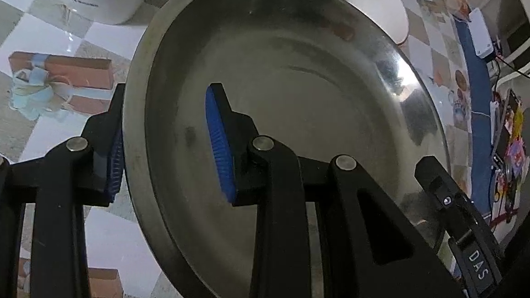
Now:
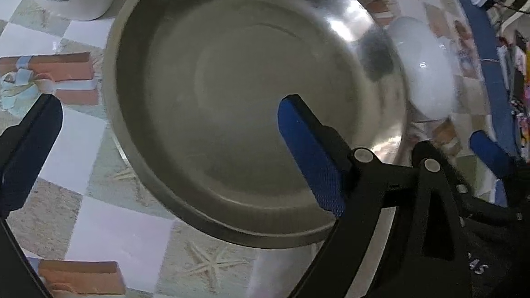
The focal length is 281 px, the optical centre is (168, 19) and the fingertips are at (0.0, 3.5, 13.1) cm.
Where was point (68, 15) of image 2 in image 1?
[91, 16]
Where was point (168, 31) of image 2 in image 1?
[205, 55]
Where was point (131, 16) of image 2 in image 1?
[167, 32]
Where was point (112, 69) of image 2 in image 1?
[142, 87]
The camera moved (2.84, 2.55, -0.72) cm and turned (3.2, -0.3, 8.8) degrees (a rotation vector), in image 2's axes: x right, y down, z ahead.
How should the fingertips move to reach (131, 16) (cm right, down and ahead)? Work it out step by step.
In image 1: (167, 32)
Lens distortion: small
Corrected for the turn = (167, 32) rotated by (-3.2, 0.3, -8.8) degrees = (172, 48)
Shift in x = 172 − 131 = 41 px
Pixels from centre = 172 − 168 = 4 px
Depth = (focal length × move right − pixels from centre × move ahead) / shift = (281 × 2.84 − 4 × (-0.72)) / 41 = (798.04 − (-2.88)) / 41 = 800.92 / 41 = 19.5 cm
Right of the camera = (x − centre x) × depth / focal length = (131 − 168) × 19.5 / 281 = -2.6 cm
Down from the camera = (y − centre y) × depth / focal length = (16 − 19) × 19.5 / 281 = -0.2 cm
From the fingertips = (right, down, depth) − fingertips = (-2.6, -0.2, 19.5) − (0.0, 3.5, 13.1) = (-2.6, -3.7, 6.4) cm
Between the fingers? no
